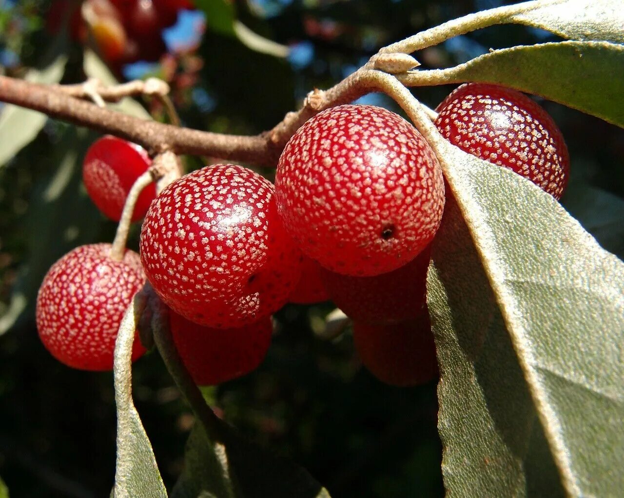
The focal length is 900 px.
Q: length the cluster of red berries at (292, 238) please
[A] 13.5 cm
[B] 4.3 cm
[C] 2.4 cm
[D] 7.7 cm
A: C
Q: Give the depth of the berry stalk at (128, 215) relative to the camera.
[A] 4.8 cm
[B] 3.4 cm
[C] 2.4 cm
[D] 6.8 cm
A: A
